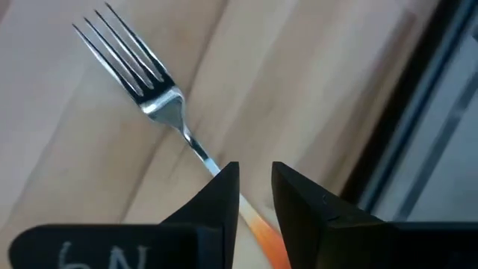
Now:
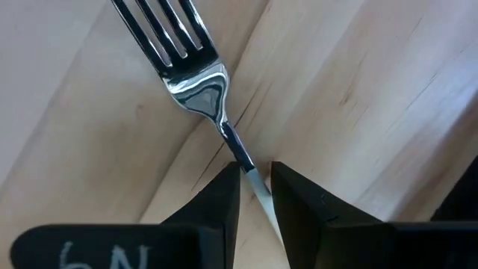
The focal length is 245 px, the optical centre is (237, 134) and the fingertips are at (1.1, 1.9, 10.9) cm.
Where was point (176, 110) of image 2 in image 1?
[149, 126]
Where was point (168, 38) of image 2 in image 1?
[138, 79]
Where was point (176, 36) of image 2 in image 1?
[145, 75]
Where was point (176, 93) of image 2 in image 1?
[148, 113]
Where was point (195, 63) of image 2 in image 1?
[159, 91]
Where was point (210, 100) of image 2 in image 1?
[173, 117]
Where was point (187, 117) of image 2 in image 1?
[158, 129]
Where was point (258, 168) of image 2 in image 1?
[213, 161]
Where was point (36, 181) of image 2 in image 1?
[49, 186]
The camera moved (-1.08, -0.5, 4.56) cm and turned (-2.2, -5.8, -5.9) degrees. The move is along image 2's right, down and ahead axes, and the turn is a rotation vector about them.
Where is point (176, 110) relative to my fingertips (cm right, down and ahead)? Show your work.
Match in image 1: (149, 126)
Lens distortion: small
With the camera's turn undone = (149, 126) rotated by (2.2, 5.8, 5.9) degrees = (178, 109)
Parallax in x = 178 - 176 = 2 px, too small to triangulate
Depth ≈ 10.6 cm
Right of the camera = (x - centre x) · depth / focal length = (176 - 237) · 10.6 / 245 = -2.6 cm
Down from the camera = (y - centre y) · depth / focal length = (110 - 134) · 10.6 / 245 = -1.0 cm
Offset = (right, down, depth) - fingertips = (-2.6, -1.0, 10.6) - (1.1, 1.9, 10.9) = (-3.7, -2.9, -0.3) cm
If I closed now, would that point be between the fingertips? no
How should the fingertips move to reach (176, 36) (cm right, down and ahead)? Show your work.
Match in image 1: (145, 75)
Lens distortion: small
With the camera's turn undone = (145, 75) rotated by (2.2, 5.8, 5.9) degrees = (178, 59)
Parallax in y = 59 - 36 = 23 px
Pixels from centre = 59 - 134 = -75 px
Depth = (focal length · move down - pixels from centre · move ahead) / parallax = (245 · (-0.5) - (-75) · 4.56) / 23 = (-122.5 - (-342)) / 23 = 219.5 / 23 = 9.5 cm
Right of the camera = (x - centre x) · depth / focal length = (176 - 237) · 9.5 / 245 = -2.4 cm
Down from the camera = (y - centre y) · depth / focal length = (36 - 134) · 9.5 / 245 = -3.8 cm
Offset = (right, down, depth) - fingertips = (-2.4, -3.8, 9.5) - (1.1, 1.9, 10.9) = (-3.5, -5.7, -1.4) cm
If I closed now, would that point be between the fingertips? no
